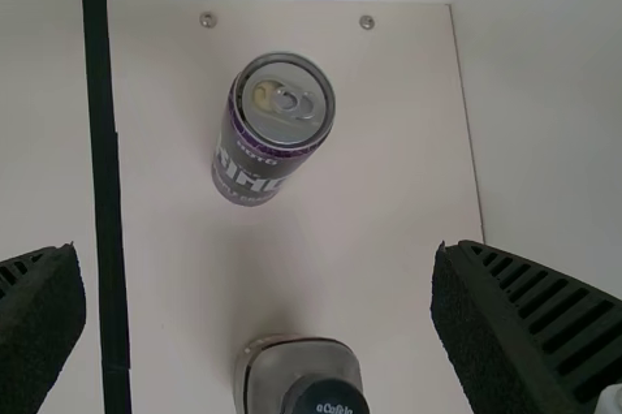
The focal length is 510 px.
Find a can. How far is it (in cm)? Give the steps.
Position in the image: (277, 120)
Endpoints: (229, 94), (303, 161)
Apparent size = √((303 − 229)² + (161 − 94)²) = 100 px
Real size ≈ 5.2 cm
Depth = focal length × real size ÷ apparent size = 510 × 5.2 ÷ 100 = 26.5 cm
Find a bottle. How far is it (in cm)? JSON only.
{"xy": [298, 387], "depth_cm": 24.1}
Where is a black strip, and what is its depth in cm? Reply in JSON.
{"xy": [95, 20], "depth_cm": 40.2}
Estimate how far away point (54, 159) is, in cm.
38.1
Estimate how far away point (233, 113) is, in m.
0.263
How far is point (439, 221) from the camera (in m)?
0.443
